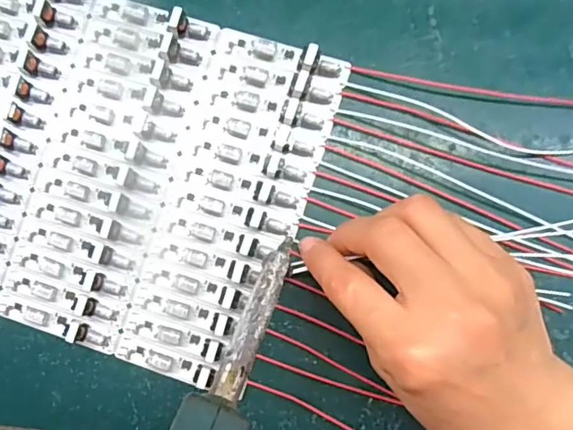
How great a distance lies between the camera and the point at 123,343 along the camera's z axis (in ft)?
0.884

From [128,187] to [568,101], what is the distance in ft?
0.769

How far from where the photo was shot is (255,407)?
27.2 cm

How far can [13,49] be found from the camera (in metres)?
0.277

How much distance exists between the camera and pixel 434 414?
0.224 metres

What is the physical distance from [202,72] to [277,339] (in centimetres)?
15.3

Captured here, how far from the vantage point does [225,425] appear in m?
0.181

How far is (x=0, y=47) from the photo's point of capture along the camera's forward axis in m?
0.275

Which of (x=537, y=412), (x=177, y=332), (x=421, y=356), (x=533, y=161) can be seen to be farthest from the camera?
(x=533, y=161)

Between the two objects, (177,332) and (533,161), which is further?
(533,161)

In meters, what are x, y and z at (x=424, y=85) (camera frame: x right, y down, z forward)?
(0.069, -0.067, 0.299)

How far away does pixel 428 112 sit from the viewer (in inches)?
11.67

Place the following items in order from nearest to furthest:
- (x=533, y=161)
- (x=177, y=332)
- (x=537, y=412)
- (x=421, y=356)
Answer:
(x=421, y=356)
(x=537, y=412)
(x=177, y=332)
(x=533, y=161)

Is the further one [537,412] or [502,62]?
[502,62]

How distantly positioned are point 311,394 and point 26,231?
0.605ft

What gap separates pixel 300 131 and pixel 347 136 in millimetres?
25

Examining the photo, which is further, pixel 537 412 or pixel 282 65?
pixel 282 65

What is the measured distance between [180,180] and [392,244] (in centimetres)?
12.0

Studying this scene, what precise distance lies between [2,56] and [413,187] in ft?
0.788

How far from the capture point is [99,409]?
267 millimetres

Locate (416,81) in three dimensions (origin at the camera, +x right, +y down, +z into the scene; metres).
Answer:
(0.065, -0.070, 0.299)

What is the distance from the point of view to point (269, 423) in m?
0.272

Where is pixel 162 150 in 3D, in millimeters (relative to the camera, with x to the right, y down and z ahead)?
(-70, -35, 279)
